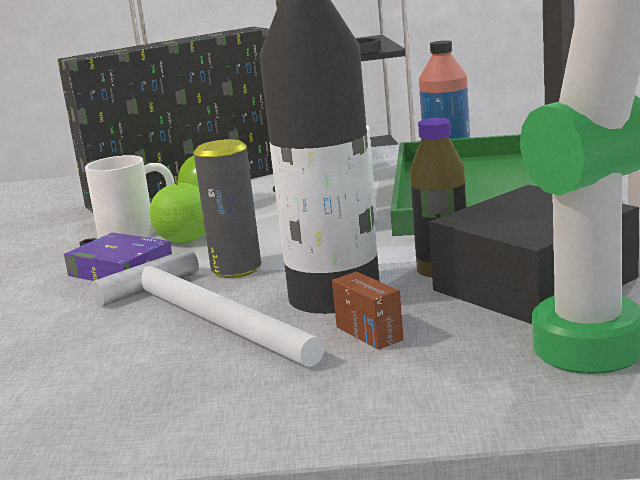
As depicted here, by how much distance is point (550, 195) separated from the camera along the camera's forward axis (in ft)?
3.020

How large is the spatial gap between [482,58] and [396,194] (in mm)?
3515

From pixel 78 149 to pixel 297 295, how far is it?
0.485 m

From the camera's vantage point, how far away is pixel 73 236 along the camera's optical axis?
1.177m

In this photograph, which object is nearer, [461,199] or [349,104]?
[349,104]

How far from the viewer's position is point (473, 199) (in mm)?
1147

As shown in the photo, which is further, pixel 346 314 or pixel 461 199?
pixel 461 199

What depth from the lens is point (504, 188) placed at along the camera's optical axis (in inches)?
46.28

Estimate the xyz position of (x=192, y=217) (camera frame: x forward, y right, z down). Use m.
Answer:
(1.079, -0.142, -0.025)

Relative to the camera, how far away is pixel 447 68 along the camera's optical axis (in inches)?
51.63

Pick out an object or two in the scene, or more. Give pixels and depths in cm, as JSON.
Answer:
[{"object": "box", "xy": [368, 310], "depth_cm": 79.7}, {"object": "hammer", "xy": [207, 305], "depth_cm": 87.5}]

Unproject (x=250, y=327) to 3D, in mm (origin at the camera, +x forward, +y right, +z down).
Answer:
(824, -59, 74)

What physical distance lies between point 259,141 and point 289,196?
1.607ft

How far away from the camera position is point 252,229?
983 mm

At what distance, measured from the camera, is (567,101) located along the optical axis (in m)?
0.680

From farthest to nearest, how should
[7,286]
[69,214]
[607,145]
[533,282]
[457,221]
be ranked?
[69,214] → [7,286] → [457,221] → [533,282] → [607,145]

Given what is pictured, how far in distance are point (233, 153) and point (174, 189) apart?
0.163m

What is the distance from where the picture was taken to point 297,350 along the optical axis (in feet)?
2.543
